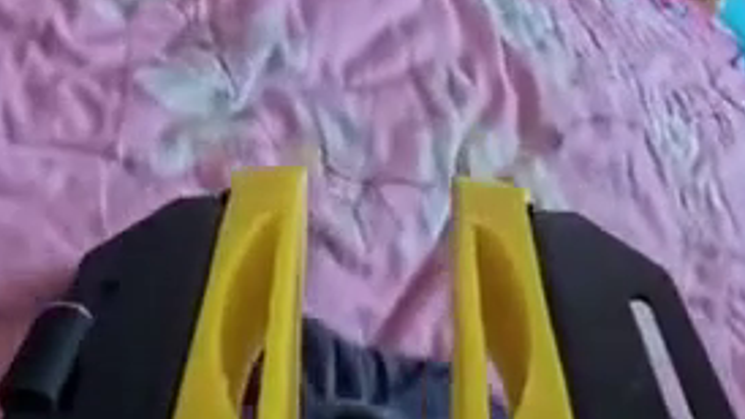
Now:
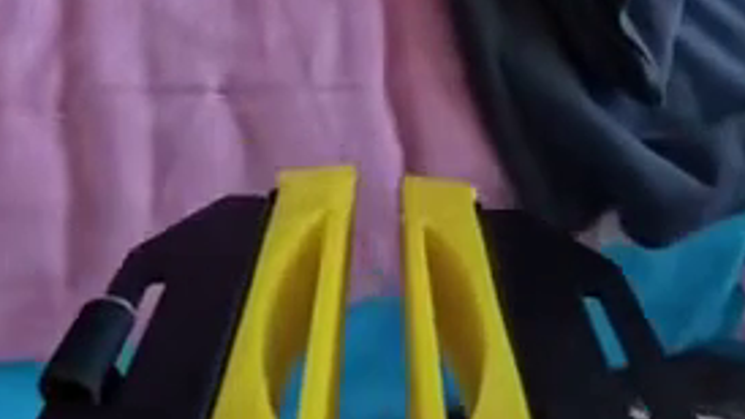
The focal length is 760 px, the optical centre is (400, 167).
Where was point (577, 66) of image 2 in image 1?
out of view
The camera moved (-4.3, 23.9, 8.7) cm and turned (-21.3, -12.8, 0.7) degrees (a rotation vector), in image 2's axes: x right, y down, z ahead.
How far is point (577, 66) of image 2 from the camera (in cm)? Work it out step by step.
Match in image 1: out of view, so can't triangulate
Estimated depth ≈ 28.4 cm
